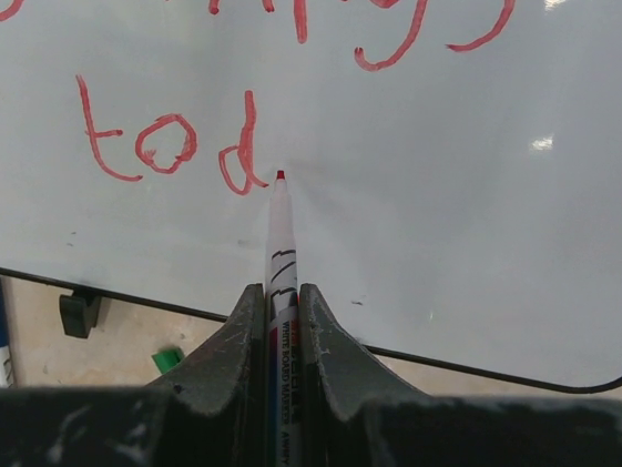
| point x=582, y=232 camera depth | 20.2 cm |
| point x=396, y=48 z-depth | 15.7 cm |
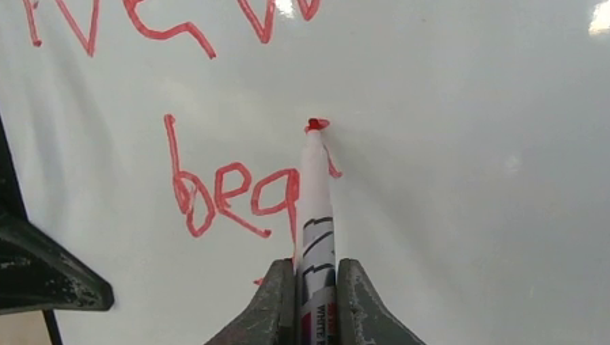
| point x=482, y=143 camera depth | 16.5 cm |
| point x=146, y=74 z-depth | 19.2 cm |
